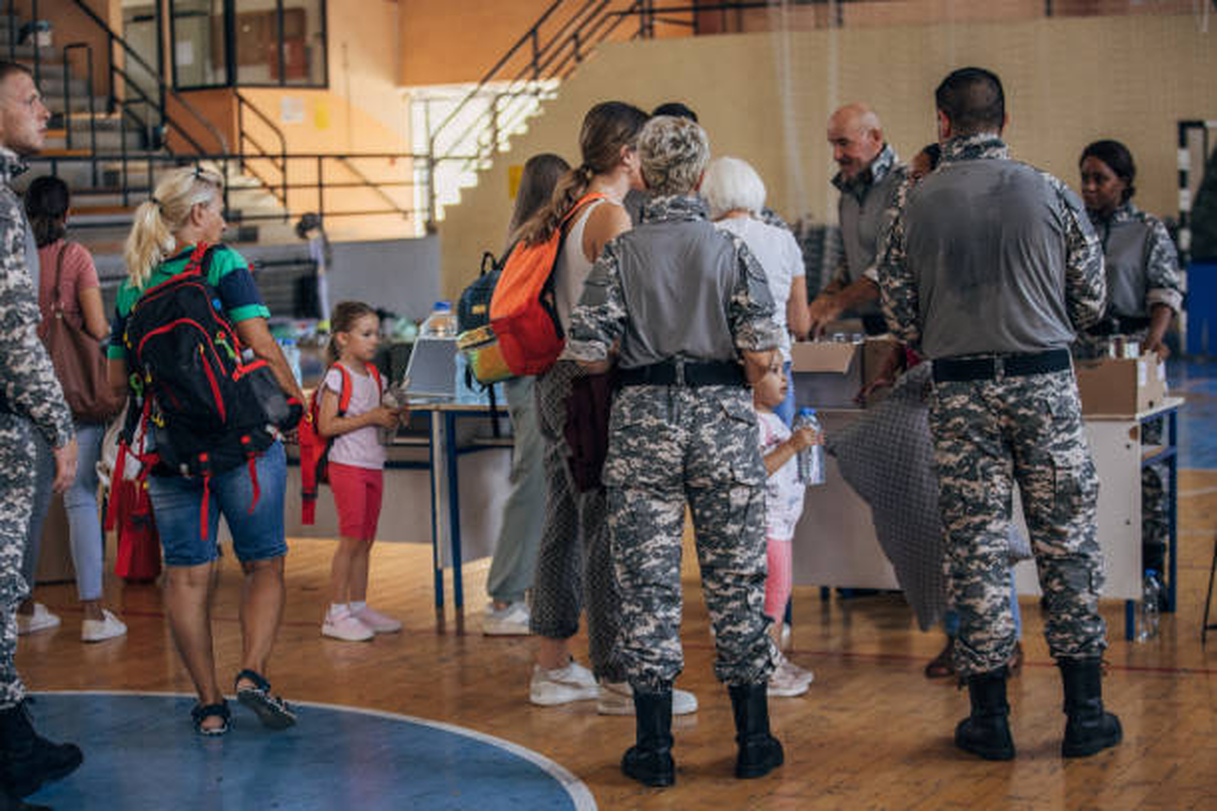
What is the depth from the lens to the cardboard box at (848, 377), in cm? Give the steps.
Edges: (793, 356), (889, 356)
Actual size across the line of sight ≈ 32.0 cm
Size in pixels = 889 - 793 = 96 px
Focal length ≈ 1510 px
Distance from the camera = focal length * actual size / size in pixels = 1510 * 32.0 / 96 = 503.3 cm
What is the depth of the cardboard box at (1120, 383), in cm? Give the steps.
Edges: (1077, 385), (1166, 385)
Actual size across the line of sight ≈ 27.2 cm
Size in pixels = 1166 - 1077 = 89 px
Distance from the camera = focal length * actual size / size in pixels = 1510 * 27.2 / 89 = 461.5 cm
